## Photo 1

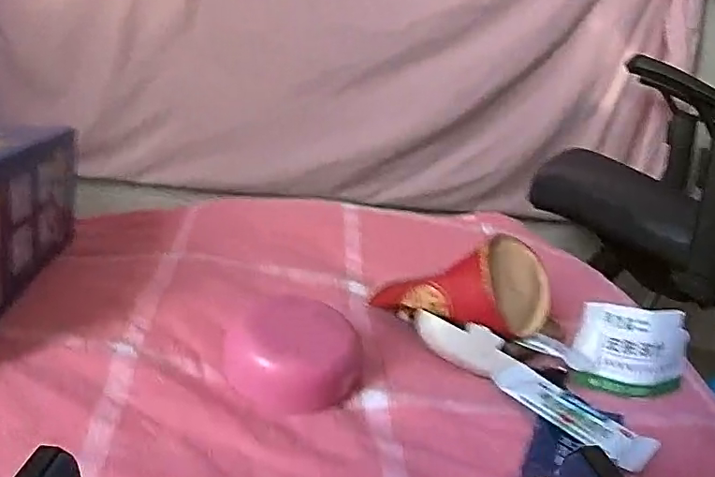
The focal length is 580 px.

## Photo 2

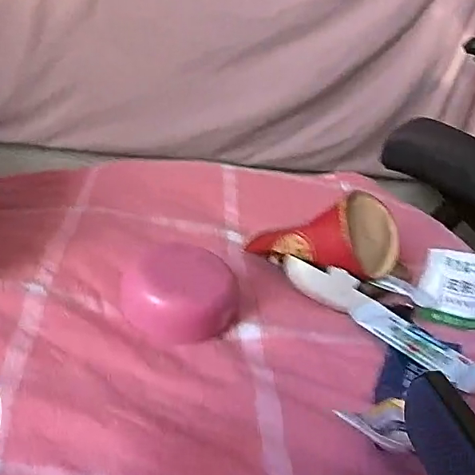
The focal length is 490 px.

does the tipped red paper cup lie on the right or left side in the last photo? right
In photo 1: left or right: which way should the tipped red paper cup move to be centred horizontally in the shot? left
